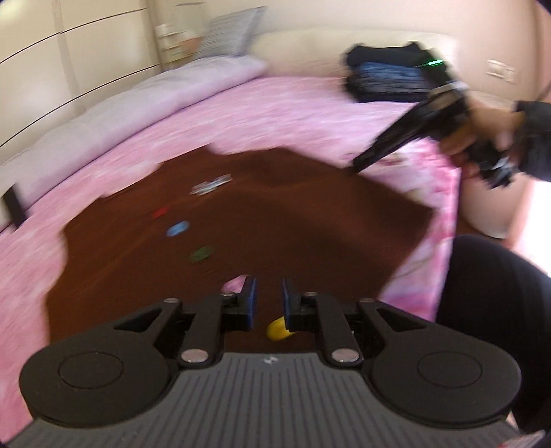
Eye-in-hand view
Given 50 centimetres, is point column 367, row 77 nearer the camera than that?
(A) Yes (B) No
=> (B) No
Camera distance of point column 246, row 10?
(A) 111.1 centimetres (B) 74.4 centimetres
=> (A) 111.1 centimetres
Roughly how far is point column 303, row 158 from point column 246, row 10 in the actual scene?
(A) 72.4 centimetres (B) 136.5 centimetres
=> (B) 136.5 centimetres
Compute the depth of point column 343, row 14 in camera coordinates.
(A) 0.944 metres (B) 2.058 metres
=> (A) 0.944 metres
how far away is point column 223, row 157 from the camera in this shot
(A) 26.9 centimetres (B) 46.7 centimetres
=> (B) 46.7 centimetres
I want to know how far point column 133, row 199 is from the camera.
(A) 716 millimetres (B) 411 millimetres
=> (B) 411 millimetres
